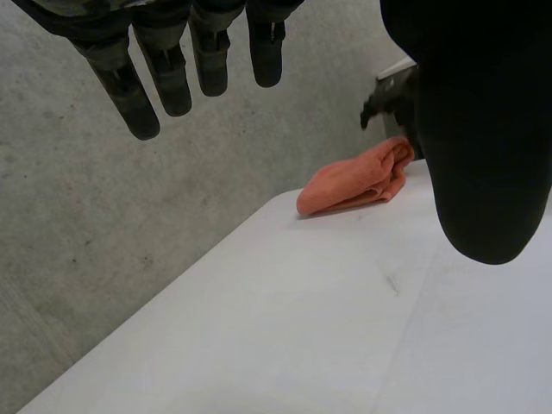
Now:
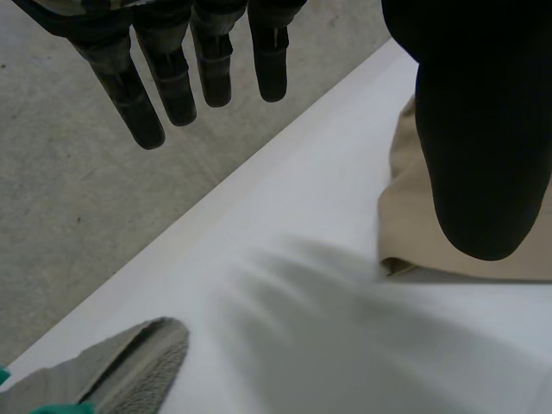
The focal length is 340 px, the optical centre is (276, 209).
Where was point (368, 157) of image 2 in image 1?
[199, 394]
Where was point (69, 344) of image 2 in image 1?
out of view
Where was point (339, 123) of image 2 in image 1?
[192, 324]
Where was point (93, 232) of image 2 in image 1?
out of view
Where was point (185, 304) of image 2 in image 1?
out of view
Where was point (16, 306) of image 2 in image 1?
out of view
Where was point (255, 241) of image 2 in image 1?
out of view
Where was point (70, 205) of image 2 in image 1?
out of view
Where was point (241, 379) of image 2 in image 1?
out of view
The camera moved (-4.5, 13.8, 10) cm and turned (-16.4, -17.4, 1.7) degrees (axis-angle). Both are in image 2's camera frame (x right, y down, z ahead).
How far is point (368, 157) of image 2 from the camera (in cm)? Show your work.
Match in image 1: (199, 394)
Lens distortion: small
Without the rotation = (199, 394) rotated by (16.4, 17.4, -1.7) degrees = (310, 280)
Shift in y = 280 - 157 = 123 px
Pixels from centre = 280 - 209 = 71 px
Depth = (focal length · move down - pixels from centre · move ahead) / shift = (340 · 13.8 - 71 · 10) / 123 = (4692 - 710) / 123 = 3982 / 123 = 32.4 cm
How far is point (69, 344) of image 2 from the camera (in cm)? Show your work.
Match in image 1: out of view, so can't triangulate
Estimated depth ≈ 39.9 cm
